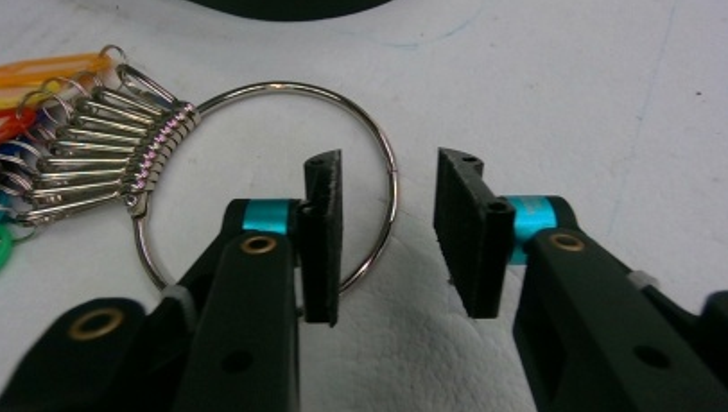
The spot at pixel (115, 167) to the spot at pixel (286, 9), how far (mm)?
About 92 millimetres
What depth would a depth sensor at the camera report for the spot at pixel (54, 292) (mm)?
About 113 millimetres
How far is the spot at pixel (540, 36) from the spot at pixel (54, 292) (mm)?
About 192 millimetres
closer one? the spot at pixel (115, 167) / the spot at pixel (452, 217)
The spot at pixel (452, 217)
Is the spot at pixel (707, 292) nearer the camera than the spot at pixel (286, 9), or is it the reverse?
The spot at pixel (707, 292)
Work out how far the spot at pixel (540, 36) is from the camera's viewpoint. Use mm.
About 156 millimetres
